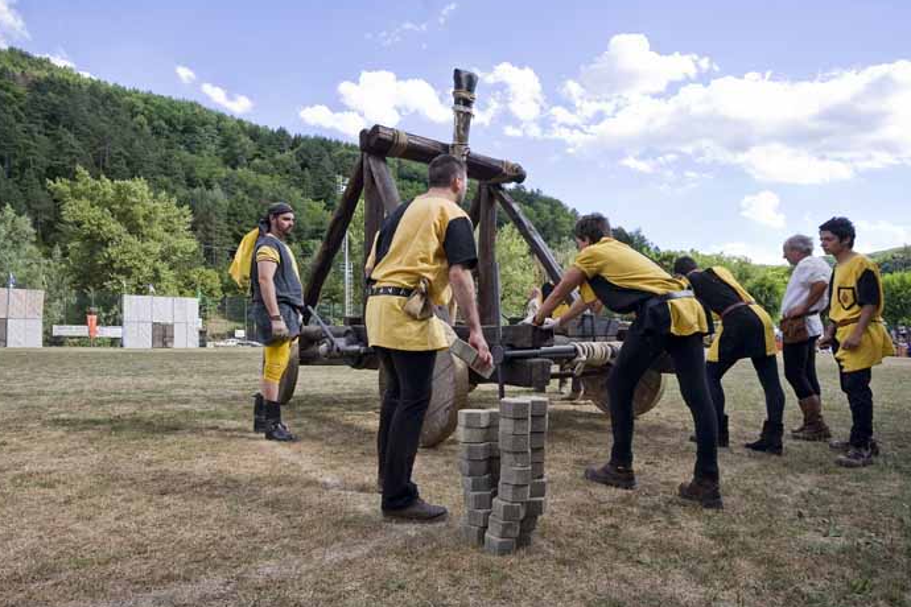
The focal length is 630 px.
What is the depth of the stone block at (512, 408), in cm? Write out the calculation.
Edges: (498, 408), (530, 408)
Real size ≈ 12.0 cm
Apparent size = 530 − 498 = 32 px
Distance = focal length × real size ÷ apparent size = 630 × 12.0 ÷ 32 = 236.2 cm
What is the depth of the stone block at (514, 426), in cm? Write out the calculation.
Edges: (499, 426), (530, 426)
Real size ≈ 11.9 cm
Apparent size = 530 − 499 = 31 px
Distance = focal length × real size ÷ apparent size = 630 × 11.9 ÷ 31 = 241.8 cm
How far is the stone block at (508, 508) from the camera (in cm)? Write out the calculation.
Edges: (492, 507), (525, 514)
Real size ≈ 13.0 cm
Apparent size = √((525 − 492)² + (514 − 507)²) = 34 px
Distance = focal length × real size ÷ apparent size = 630 × 13.0 ÷ 34 = 240.9 cm
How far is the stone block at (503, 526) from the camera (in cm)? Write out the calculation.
Edges: (488, 523), (519, 532)
Real size ≈ 12.5 cm
Apparent size = √((519 − 488)² + (532 − 523)²) = 32 px
Distance = focal length × real size ÷ apparent size = 630 × 12.5 ÷ 32 = 246.1 cm
